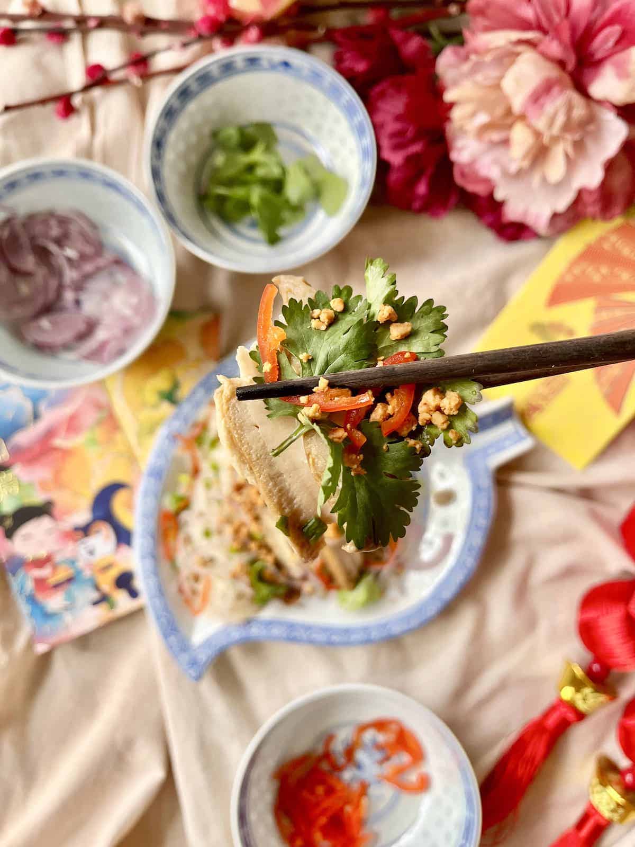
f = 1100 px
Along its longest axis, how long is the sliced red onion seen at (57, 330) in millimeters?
Somewhere around 31mm.
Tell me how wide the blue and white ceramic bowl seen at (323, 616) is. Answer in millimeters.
It's about 150mm across.
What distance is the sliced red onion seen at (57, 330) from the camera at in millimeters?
476mm or so.
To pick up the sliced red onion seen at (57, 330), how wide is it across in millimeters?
It's about 17mm across.
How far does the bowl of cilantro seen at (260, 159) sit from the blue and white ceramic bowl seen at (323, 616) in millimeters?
Somewhere around 199mm.
